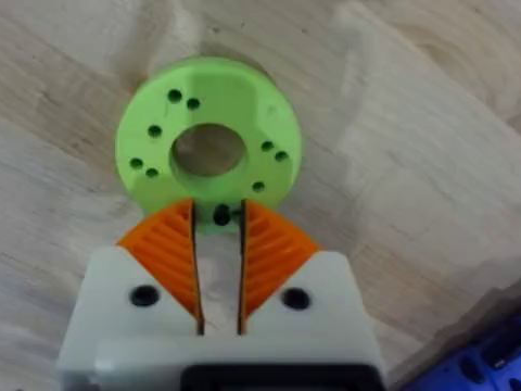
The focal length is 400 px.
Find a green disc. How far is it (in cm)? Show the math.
Location: (210, 90)
Endpoints: (125, 113), (296, 174)
Apparent span = sqrt((296 - 125)^2 + (174 - 113)^2) = 182 px
Physical span: about 8.6 cm
Depth = focal length * physical span / apparent span = 400 * 8.6 / 182 = 18.9 cm
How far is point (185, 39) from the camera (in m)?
0.18
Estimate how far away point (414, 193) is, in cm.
22.1
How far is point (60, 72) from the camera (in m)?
0.18
